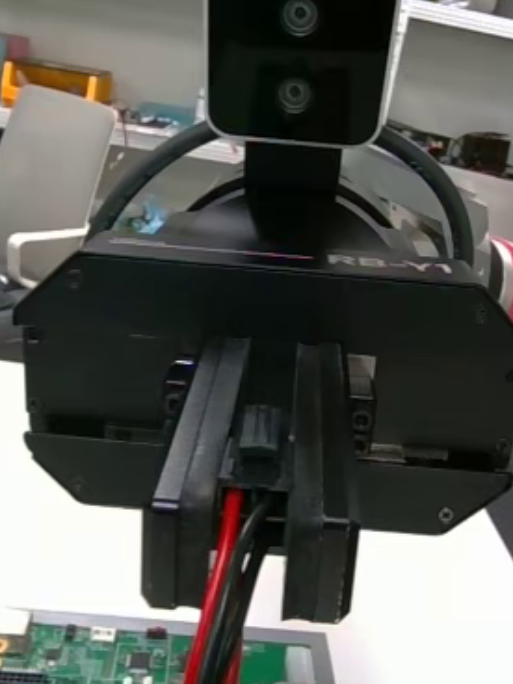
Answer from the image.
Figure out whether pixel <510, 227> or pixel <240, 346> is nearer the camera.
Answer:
I'd say pixel <240, 346>.
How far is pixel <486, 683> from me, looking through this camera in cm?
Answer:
Roughly 60.0 cm from the viewpoint.
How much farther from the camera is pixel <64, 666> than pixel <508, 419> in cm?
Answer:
About 18.2 cm.
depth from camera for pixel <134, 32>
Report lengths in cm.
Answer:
It's 275.7 cm away.
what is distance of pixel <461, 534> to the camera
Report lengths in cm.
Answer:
Estimated at 80.0 cm.
